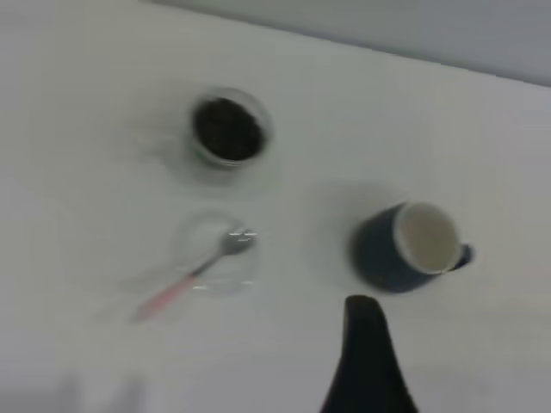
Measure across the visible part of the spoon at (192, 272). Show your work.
Real span ≈ 14.4 cm
Opposite edges: (137, 311), (251, 231)
Span in pixels = √((251 - 137)² + (311 - 231)²) = 139 px
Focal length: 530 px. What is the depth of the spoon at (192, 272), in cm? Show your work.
Depth = focal length · real span / span in pixels = 530 · 14.4 / 139 = 54.9 cm
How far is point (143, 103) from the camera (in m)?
0.585
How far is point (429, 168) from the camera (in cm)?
69.5
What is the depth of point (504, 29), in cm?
72.5
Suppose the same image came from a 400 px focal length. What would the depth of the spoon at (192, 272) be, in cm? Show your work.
Depth = focal length · real span / span in pixels = 400 · 14.4 / 139 = 41.4 cm
